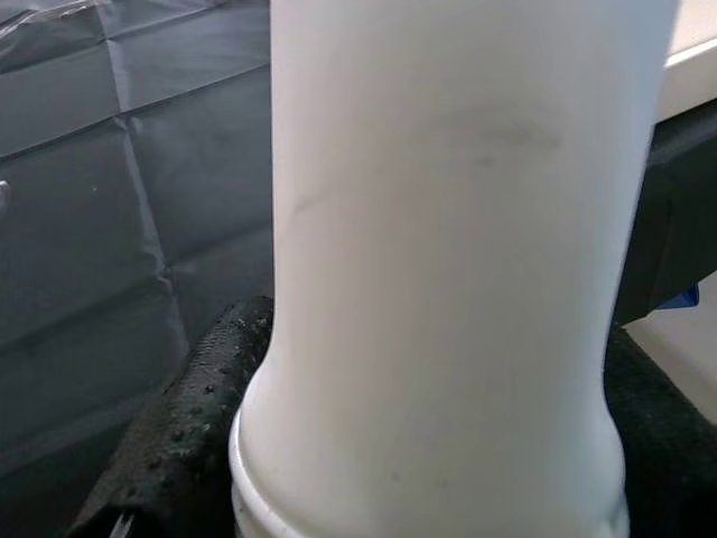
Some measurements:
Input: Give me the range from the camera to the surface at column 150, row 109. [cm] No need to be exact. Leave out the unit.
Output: 35
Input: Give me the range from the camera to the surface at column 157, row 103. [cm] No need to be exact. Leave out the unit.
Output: 36
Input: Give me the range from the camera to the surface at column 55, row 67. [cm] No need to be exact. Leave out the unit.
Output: 46
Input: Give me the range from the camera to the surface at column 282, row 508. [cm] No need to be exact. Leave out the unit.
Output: 5
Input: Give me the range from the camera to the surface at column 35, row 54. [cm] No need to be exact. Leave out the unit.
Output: 49
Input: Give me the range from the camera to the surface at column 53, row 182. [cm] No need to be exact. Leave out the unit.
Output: 30
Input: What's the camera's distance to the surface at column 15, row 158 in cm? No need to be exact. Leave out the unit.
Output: 33
